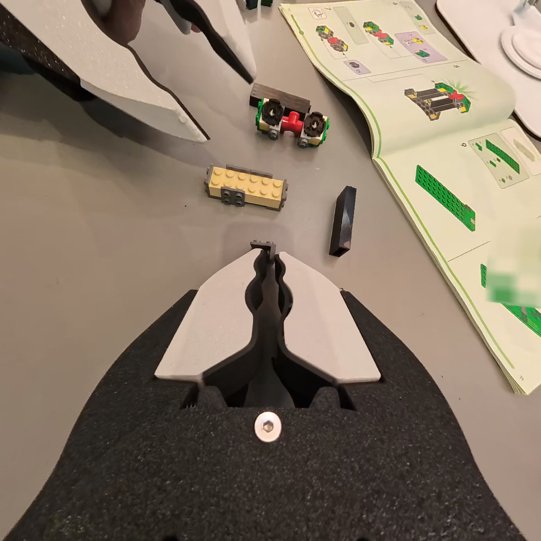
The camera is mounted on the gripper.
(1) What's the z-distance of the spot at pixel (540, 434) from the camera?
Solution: 5.8 inches
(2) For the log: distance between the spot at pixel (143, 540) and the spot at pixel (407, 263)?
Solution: 7.4 inches
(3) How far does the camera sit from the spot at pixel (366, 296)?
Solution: 6.2 inches
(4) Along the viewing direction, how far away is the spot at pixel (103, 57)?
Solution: 3.8 inches
